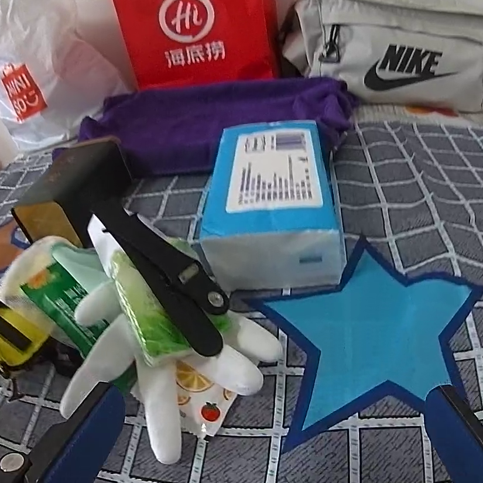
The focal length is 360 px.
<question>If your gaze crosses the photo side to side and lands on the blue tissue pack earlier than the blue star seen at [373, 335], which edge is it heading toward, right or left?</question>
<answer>Right.</answer>
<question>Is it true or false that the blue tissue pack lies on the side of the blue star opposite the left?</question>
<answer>False.</answer>
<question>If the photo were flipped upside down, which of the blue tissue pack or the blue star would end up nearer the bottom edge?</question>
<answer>The blue tissue pack.</answer>
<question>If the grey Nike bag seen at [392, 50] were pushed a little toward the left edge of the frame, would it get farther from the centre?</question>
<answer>No.</answer>
